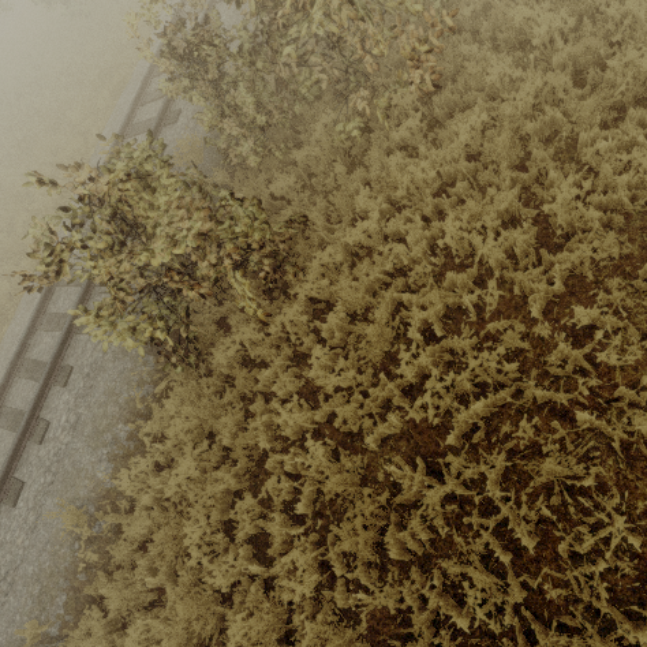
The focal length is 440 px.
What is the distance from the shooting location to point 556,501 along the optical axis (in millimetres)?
4284

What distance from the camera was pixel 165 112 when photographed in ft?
33.8

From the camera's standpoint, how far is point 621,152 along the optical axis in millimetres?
4980

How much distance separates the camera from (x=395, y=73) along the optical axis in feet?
23.8

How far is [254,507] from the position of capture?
20.0 feet

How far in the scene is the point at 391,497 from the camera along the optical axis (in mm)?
5334

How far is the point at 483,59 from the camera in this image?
669cm

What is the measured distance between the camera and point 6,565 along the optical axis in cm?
762

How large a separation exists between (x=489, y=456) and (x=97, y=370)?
23.0 feet

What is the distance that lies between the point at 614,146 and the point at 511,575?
4951mm

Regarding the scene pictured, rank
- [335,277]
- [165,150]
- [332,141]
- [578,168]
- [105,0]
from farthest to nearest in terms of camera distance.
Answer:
[105,0] > [165,150] > [332,141] > [335,277] > [578,168]

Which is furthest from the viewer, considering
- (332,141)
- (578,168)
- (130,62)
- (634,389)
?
(130,62)

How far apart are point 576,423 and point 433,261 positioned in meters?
2.55

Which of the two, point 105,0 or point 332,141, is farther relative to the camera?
point 105,0

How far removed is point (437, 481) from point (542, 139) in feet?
15.5

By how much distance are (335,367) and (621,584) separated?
3533mm

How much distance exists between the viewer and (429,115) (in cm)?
691

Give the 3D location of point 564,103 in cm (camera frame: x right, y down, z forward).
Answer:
(325, -298, 557)

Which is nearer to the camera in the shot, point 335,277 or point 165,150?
point 335,277

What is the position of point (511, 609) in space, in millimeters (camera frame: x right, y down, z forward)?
(1797, 2705, 4313)

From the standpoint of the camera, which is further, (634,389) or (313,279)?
(313,279)

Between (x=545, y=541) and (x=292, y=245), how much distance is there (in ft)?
16.4

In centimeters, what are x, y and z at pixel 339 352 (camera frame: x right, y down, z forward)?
(23, 39, 621)
